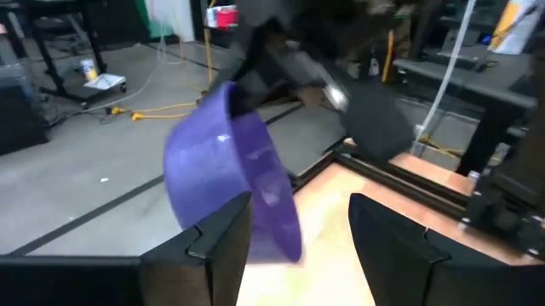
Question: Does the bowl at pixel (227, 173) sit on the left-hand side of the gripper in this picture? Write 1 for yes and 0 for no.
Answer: 1

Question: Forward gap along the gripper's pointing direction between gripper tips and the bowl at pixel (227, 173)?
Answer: about 0.9 inches

